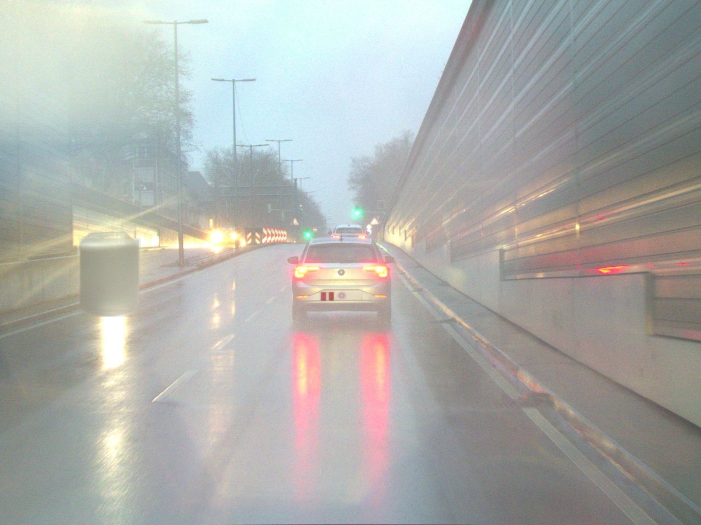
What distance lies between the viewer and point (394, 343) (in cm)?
2477

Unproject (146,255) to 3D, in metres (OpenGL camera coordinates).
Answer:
(-6.95, 0.23, -51.05)

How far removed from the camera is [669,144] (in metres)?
11.6

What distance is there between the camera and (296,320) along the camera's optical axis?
24686 millimetres

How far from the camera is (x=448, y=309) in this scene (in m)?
29.2

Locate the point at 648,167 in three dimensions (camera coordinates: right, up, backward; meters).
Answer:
(2.51, 0.79, -12.64)

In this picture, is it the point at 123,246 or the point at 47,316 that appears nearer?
the point at 47,316

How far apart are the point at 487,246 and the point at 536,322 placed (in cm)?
872

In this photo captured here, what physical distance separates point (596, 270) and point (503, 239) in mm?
10173

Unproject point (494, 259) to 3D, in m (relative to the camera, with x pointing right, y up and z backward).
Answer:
(2.62, 0.05, -27.30)

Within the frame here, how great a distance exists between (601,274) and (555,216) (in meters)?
3.31

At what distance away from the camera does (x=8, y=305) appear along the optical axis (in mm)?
24103

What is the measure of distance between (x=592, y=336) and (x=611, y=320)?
1294mm

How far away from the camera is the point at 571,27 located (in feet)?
55.6

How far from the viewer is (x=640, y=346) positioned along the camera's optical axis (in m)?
12.9

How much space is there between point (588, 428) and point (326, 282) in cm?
1308

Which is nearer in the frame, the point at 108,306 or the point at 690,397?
the point at 690,397

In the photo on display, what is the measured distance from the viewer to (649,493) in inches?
356

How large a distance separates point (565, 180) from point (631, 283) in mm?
4419

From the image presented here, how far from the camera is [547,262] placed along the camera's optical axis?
779 inches

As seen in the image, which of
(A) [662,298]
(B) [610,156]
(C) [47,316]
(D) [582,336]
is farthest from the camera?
(C) [47,316]

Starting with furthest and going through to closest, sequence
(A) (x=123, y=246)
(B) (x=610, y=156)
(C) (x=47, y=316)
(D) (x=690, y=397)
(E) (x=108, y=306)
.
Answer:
(A) (x=123, y=246)
(E) (x=108, y=306)
(C) (x=47, y=316)
(B) (x=610, y=156)
(D) (x=690, y=397)
